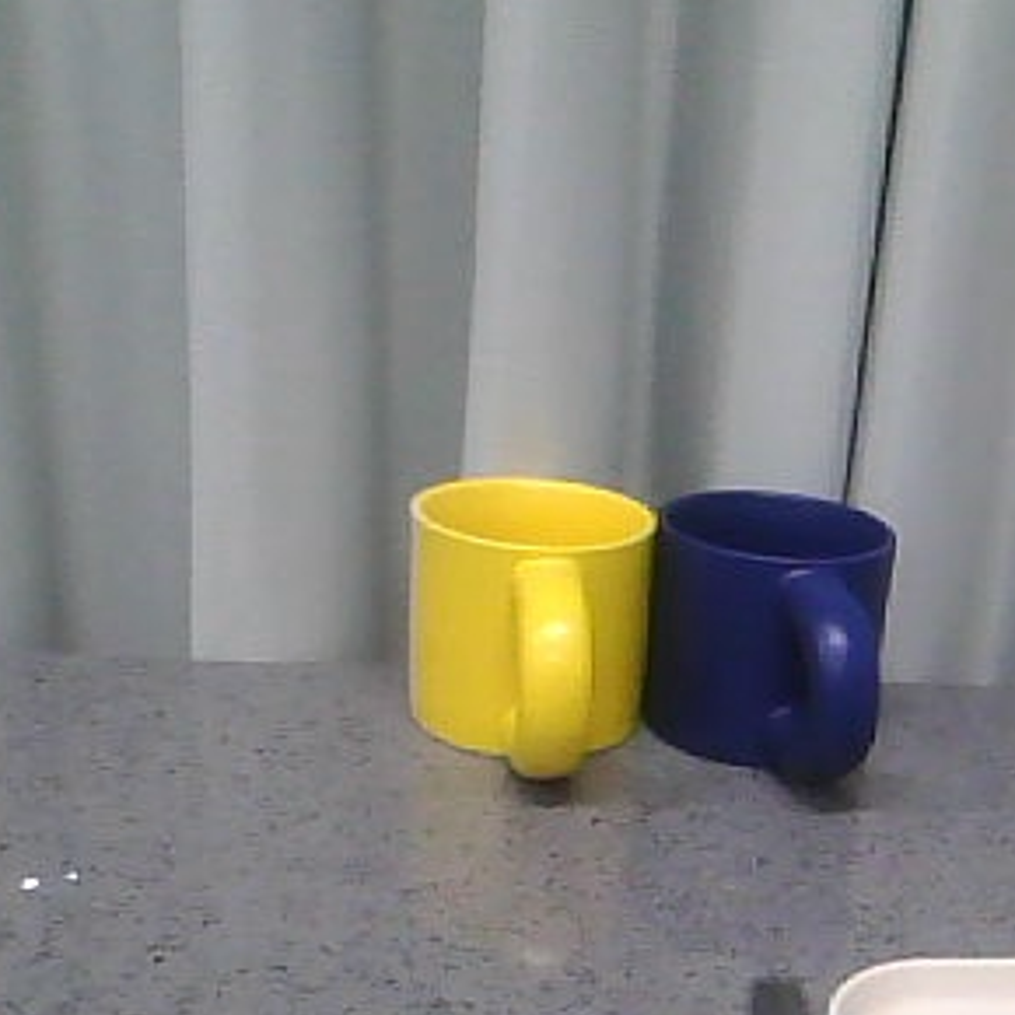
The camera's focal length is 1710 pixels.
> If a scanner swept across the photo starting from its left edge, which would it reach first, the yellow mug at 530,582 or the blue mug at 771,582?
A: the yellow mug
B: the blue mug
A
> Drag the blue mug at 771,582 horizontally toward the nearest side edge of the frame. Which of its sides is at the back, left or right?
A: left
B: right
A
